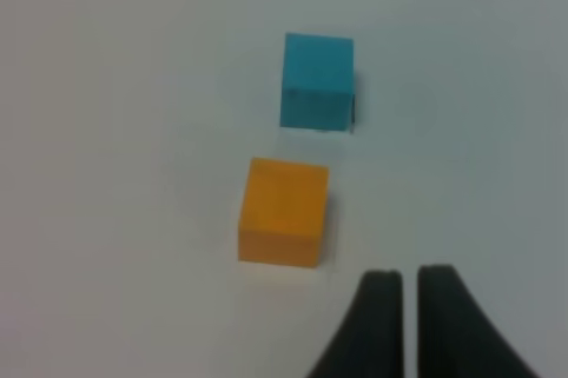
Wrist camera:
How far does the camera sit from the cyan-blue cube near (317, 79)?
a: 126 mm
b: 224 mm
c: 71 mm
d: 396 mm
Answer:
d
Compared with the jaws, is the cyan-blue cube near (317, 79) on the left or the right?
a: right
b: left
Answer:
b
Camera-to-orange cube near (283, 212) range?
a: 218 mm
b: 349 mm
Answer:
b
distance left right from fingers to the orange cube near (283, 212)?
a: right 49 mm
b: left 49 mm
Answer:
b
